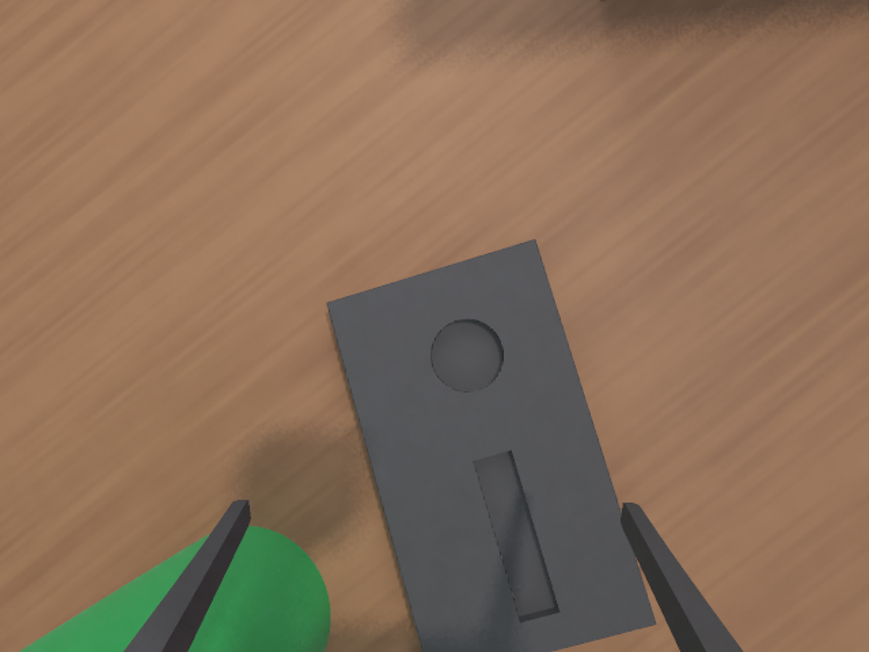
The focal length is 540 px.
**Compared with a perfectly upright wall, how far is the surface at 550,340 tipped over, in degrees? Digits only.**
90

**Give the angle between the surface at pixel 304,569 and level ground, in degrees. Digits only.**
89

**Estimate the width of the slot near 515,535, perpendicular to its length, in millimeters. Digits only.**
13

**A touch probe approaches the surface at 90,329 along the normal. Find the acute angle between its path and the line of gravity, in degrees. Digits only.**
0

